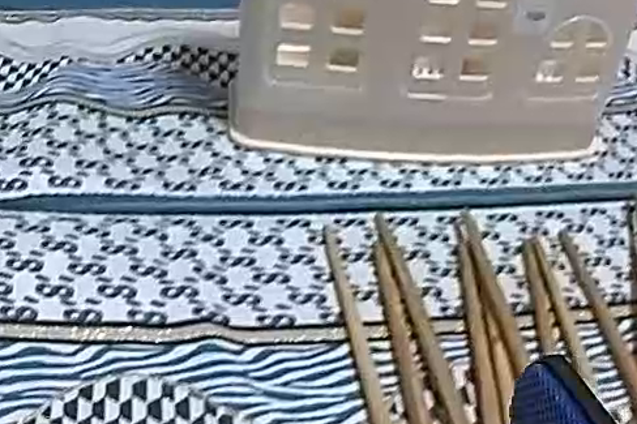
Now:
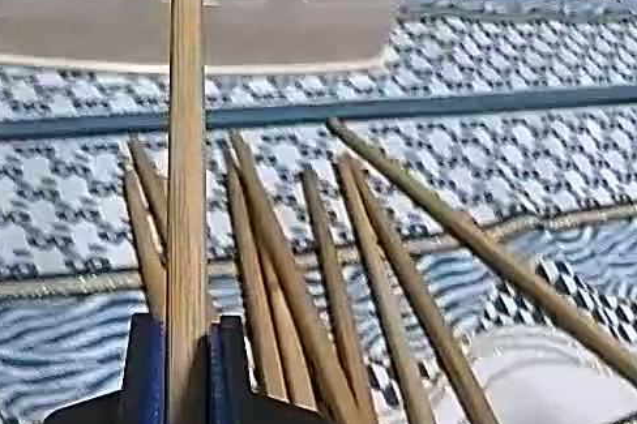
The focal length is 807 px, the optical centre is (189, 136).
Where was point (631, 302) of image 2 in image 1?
out of view
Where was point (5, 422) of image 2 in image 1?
out of view
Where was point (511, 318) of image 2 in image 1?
out of view
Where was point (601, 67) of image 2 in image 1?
out of view
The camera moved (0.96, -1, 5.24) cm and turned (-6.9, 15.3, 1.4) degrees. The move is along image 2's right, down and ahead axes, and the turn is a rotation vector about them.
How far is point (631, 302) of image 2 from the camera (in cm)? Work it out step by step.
Match in image 1: out of view, so can't triangulate
Depth ≈ 30.2 cm
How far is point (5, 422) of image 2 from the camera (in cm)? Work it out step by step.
Match in image 1: out of view, so can't triangulate
Depth ≈ 22.1 cm
